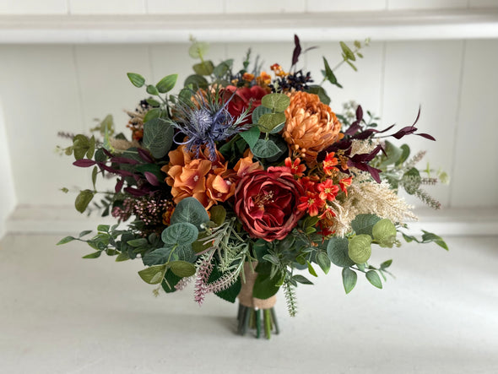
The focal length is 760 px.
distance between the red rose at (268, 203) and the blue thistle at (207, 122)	10.6 cm
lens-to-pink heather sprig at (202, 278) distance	78.6 cm
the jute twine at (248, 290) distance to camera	94.6 cm
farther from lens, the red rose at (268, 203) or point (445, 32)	Point (445, 32)
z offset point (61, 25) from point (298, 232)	30.4 cm
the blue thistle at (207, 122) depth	78.4 cm
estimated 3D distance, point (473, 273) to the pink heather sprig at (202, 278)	51.4 cm
